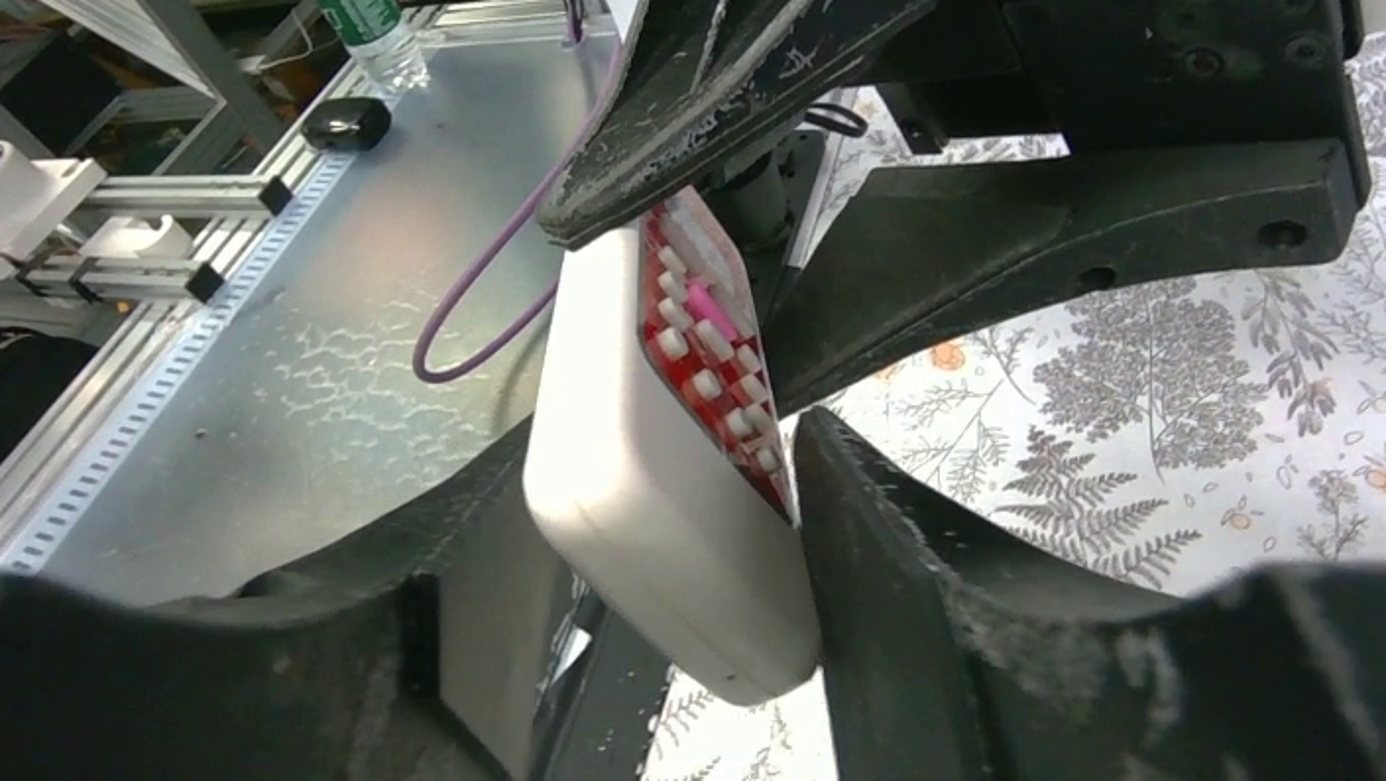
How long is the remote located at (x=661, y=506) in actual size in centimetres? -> Maybe 7.2 centimetres.
